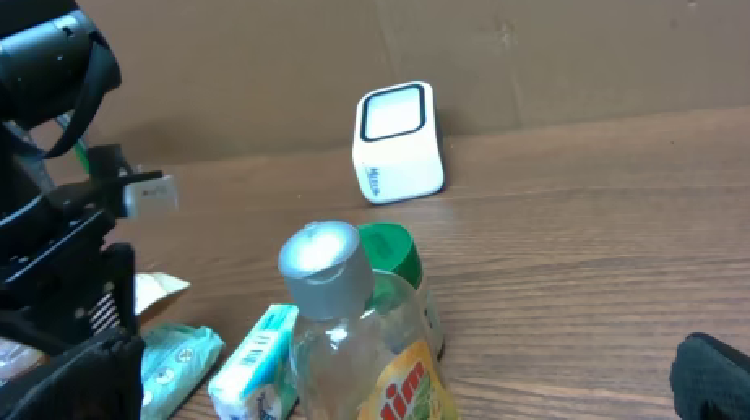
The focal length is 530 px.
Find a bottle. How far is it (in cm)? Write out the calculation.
Location: (379, 404)
Edges: (294, 374), (426, 328)
Size in the image = √((426 - 294)² + (374 - 328)²) = 140 px
True size ≈ 5.3 cm
Distance = focal length · true size / size in the image = 530 · 5.3 / 140 = 20.1 cm
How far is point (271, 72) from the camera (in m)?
0.737
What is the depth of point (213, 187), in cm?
73.4
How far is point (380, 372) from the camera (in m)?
0.195
